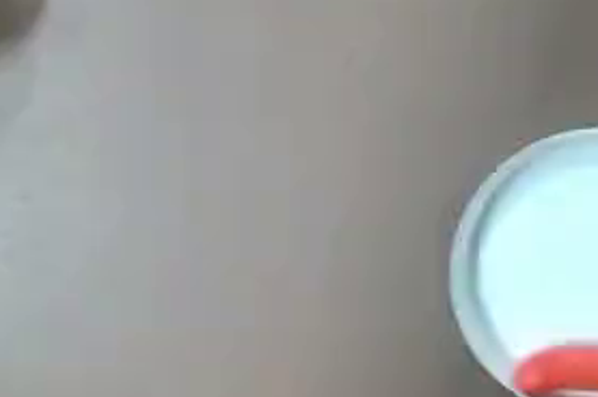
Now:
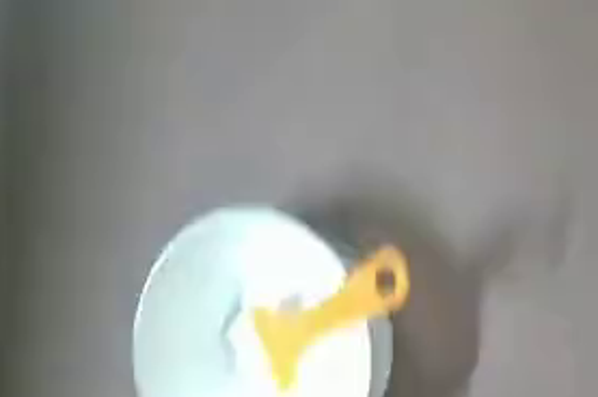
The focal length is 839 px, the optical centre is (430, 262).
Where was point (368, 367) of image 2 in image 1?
out of view
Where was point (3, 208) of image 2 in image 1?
out of view
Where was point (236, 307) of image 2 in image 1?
out of view
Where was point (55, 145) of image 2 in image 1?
out of view
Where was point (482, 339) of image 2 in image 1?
out of view
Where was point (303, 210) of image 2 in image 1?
out of view
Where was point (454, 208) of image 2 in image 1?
out of view
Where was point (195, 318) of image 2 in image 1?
out of view
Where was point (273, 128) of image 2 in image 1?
out of view
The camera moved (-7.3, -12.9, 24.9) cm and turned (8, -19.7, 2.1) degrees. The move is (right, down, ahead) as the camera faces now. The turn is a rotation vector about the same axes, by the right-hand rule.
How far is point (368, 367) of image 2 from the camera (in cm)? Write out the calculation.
Match in image 1: out of view, so can't triangulate
Depth by eye ≈ 33.0 cm
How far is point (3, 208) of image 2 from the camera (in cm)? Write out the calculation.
Match in image 1: out of view, so can't triangulate
Depth by eye ≈ 45.4 cm
